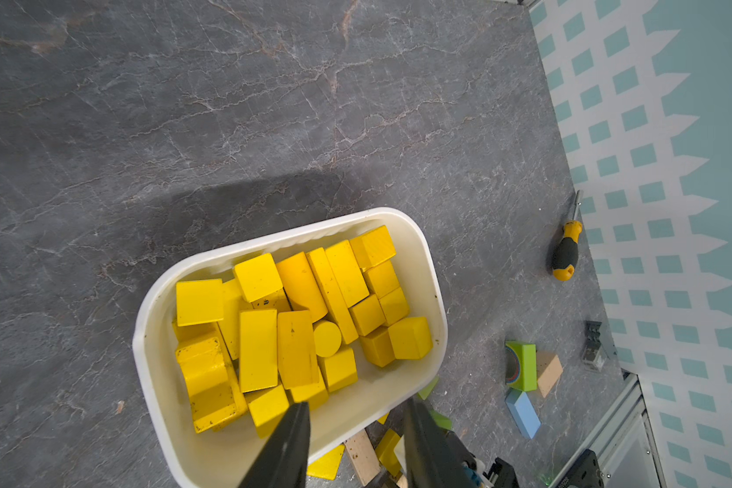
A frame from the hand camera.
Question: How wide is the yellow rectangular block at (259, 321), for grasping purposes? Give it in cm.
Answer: roughly 2.9cm

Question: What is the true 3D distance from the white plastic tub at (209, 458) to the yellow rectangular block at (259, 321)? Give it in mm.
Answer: My estimate is 97mm.

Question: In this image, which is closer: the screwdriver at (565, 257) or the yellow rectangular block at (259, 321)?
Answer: the yellow rectangular block

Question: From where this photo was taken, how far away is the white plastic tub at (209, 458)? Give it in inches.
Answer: It's about 8.5in away.

